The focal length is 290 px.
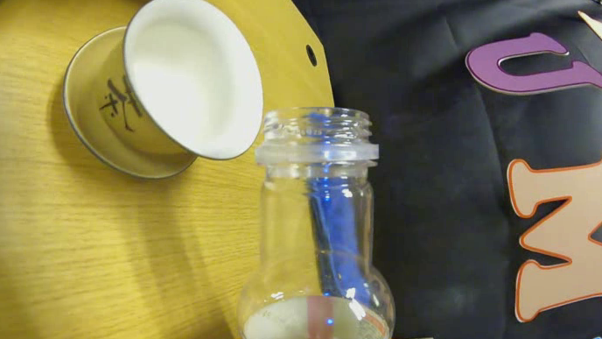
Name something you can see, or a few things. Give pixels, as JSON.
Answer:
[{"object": "tabletop", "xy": [48, 264]}]

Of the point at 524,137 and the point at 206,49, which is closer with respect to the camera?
the point at 206,49

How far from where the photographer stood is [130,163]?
121 millimetres

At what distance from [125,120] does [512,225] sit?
62.0 centimetres

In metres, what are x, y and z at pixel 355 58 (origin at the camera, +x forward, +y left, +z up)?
(0.687, -0.137, 0.345)

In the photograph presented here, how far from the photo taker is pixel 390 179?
58.5 cm

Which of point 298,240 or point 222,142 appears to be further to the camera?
point 222,142

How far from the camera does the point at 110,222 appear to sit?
11.7cm

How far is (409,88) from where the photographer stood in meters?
0.61

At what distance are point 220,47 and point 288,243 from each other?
0.13 m

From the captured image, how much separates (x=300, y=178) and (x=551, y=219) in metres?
0.61

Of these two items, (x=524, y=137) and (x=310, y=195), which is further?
(x=524, y=137)

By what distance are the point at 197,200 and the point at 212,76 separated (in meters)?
0.10

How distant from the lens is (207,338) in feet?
0.47

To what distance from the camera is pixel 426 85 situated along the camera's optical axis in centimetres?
58.7

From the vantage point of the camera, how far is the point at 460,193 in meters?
0.51

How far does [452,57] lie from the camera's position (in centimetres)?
56.8

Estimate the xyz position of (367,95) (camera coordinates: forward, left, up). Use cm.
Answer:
(65.1, -15.6, 20.9)
